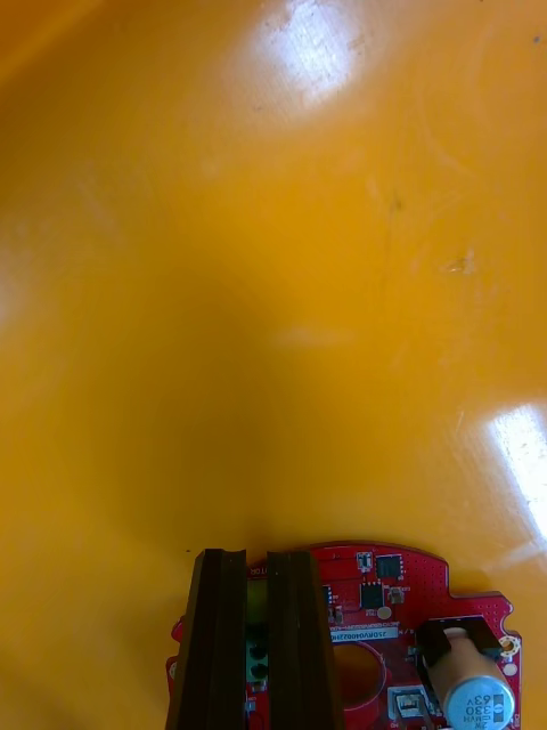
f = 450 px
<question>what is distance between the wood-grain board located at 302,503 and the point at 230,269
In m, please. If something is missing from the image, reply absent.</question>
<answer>absent</answer>
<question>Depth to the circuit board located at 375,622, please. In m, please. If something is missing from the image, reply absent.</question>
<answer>0.108 meters</answer>
